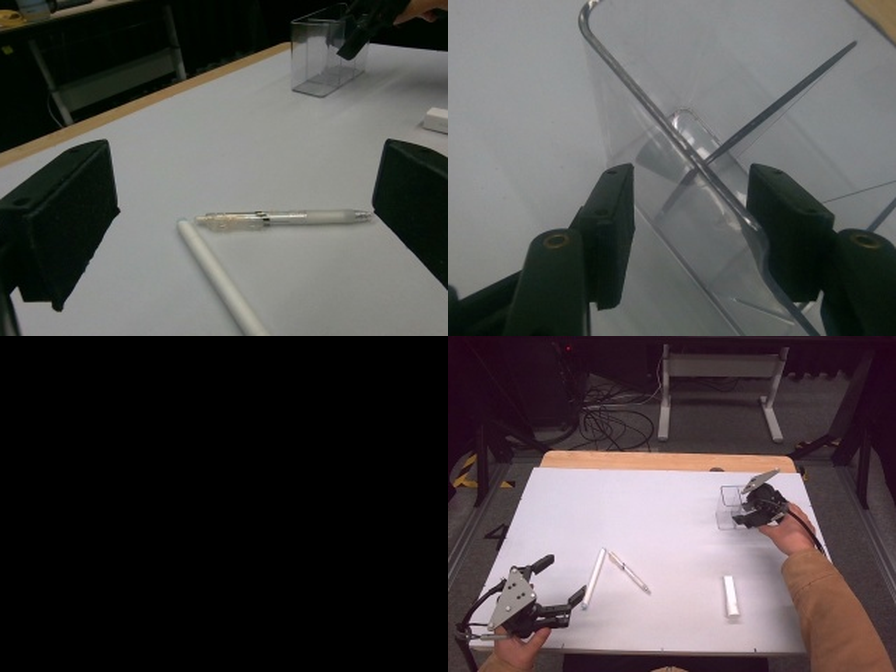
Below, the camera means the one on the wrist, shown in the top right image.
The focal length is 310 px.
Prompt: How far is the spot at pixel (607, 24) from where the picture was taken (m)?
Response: around 0.19 m

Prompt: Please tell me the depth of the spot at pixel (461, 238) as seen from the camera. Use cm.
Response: around 14 cm

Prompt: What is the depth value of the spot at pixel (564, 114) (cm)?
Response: around 17 cm

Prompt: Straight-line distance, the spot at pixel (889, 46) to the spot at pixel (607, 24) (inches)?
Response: around 8 in

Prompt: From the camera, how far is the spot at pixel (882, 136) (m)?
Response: around 0.20 m

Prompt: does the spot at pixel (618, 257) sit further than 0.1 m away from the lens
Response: no

